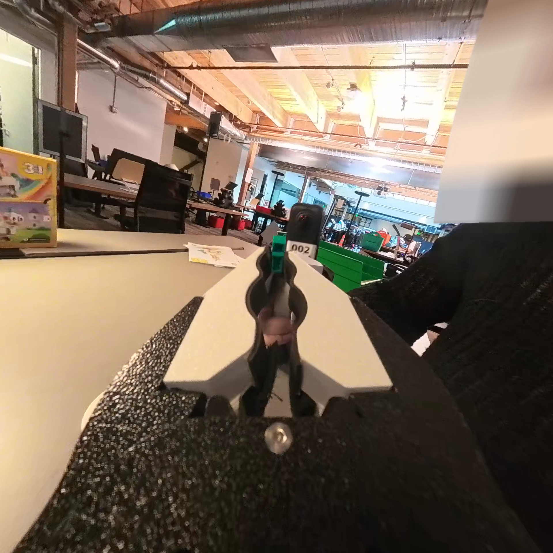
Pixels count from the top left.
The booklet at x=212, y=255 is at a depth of 62.4 cm.
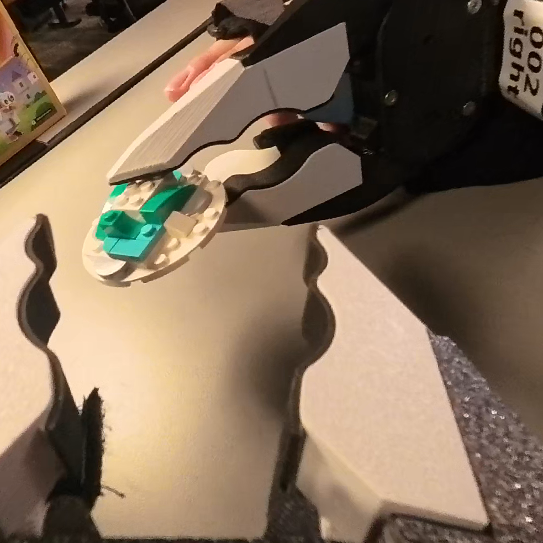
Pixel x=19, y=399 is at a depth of 6.7 cm.
